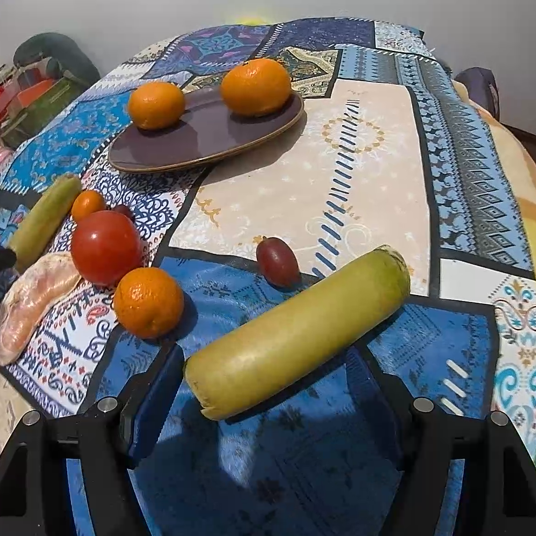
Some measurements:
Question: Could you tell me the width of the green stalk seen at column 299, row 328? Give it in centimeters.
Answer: 3.1

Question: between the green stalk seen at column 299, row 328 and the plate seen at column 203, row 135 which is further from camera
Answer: plate

